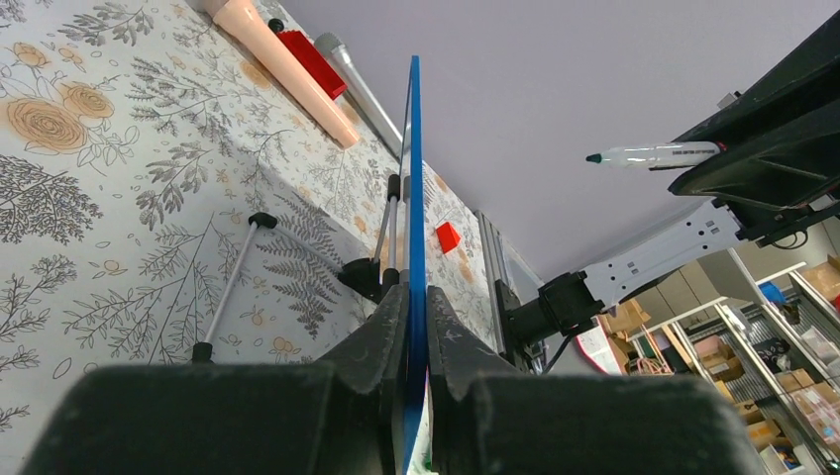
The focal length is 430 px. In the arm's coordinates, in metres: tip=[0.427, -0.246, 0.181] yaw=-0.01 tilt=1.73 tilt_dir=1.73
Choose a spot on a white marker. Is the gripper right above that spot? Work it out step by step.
White marker: at (681, 153)
Where the gripper would land: (172, 454)
Offset right in the image ≈ 0.056 m
Offset up in the image ≈ 0.059 m
Image right, in the arm's axes = (cos(yaw), sin(yaw)) = (cos(-0.01), sin(-0.01)) = (1.000, -0.010)
Image up, in the arm's axes = (-sin(yaw), cos(yaw)) = (0.010, 1.000)
Move = offset right × image right + offset up × image up = 0.056 × (1.000, -0.010) + 0.059 × (0.010, 1.000) = (0.057, 0.058) m
New position = tip + move = (0.427, -0.246) + (0.057, 0.058) = (0.484, -0.188) m
Length of the move = √(0.057² + 0.058²) = 0.081 m
Lined up (within 0.02 m)? 0.081 ≥ 0.02, so no
